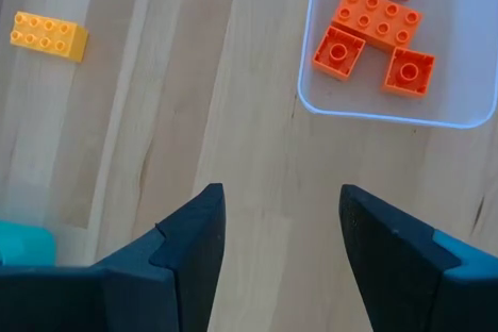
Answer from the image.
Specify the displacement of the fingertips to the four-stud red-orange block at x=341, y=46, resolved along the gripper's left-right, up-down and forward-back axes. Use cm. No need to be exact. -> 6 cm right, 3 cm up, 19 cm forward
In the wrist camera image, what side-to-side and up-down translation aligns the tool tip with the teal bin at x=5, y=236? Use cm. No need to be exact. -> 21 cm left, 11 cm down
Compute the distance along the gripper's forward axis from the finger tips to the teal bin. Use cm. No need to be exact. -> 14 cm
Gripper-to-eight-stud orange block at x=50, y=35 alignment offset, please. Use cm. No need to be exact. -> 20 cm left, 4 cm up
How far from the camera would you say the eight-stud orange block at x=50, y=35 is? Use cm. No need to be exact. -> 32 cm
